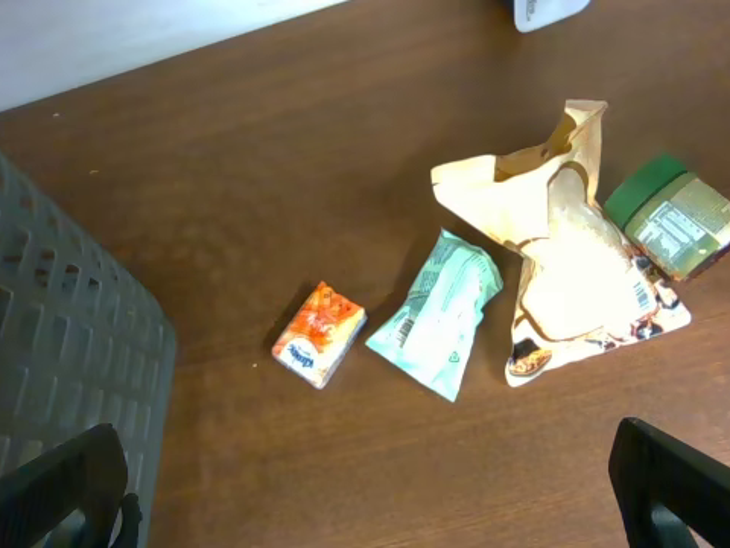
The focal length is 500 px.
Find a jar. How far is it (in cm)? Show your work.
Position in the image: (671, 213)
Edge pixels: (633, 175), (718, 255)
Apparent size = sqrt((718 - 633)^2 + (255 - 175)^2) = 117 px
Real size: about 8.4 cm
Distance = focal length * real size / apparent size = 500 * 8.4 / 117 = 35.9 cm
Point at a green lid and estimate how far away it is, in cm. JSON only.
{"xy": [665, 168], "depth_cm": 37.3}
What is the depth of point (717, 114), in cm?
45.6
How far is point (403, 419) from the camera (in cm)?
39.9
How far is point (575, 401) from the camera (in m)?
0.381
